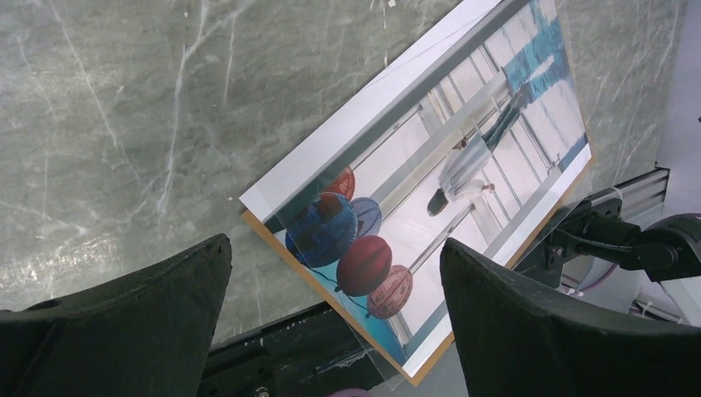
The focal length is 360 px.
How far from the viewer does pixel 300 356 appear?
13.10 inches

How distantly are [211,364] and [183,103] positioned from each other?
8.07 inches

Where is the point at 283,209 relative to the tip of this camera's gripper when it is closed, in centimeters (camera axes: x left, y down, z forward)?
(4.7, -1.0, 13.7)

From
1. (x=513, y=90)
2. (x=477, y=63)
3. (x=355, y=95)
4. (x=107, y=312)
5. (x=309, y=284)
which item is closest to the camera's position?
(x=107, y=312)

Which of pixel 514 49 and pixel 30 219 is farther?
pixel 514 49

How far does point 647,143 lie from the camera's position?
2.005ft

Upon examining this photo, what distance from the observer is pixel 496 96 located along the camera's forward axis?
1.252ft

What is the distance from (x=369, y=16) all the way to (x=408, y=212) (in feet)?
0.590

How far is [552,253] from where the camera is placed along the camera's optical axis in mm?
515

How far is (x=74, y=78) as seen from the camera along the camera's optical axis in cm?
20.5

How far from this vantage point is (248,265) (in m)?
0.288

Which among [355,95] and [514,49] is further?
[514,49]

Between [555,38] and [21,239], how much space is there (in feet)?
1.714

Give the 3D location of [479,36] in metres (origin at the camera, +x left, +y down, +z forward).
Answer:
(-0.129, -0.162, 0.350)

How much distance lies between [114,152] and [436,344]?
37.9 centimetres

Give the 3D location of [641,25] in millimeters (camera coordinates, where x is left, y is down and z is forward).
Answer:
(-422, -253, 510)

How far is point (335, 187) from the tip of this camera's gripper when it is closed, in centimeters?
15.9

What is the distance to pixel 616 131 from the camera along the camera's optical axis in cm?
54.4

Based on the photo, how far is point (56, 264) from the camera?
0.729 ft

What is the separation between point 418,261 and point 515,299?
30.0cm

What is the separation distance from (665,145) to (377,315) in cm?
68.4

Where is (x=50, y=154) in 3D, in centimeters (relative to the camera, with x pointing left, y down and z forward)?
(17.6, -2.7, 20.8)

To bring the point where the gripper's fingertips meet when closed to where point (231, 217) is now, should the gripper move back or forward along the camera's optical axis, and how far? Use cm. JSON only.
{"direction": "forward", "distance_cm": 12.3}

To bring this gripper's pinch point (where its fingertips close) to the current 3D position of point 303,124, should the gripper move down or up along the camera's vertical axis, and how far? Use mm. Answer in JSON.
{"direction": "up", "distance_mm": 78}

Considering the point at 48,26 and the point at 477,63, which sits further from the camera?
the point at 477,63

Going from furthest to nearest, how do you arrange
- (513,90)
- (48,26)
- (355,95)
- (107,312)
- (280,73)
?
(513,90)
(355,95)
(280,73)
(48,26)
(107,312)

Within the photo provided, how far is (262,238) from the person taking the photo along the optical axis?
0.930ft
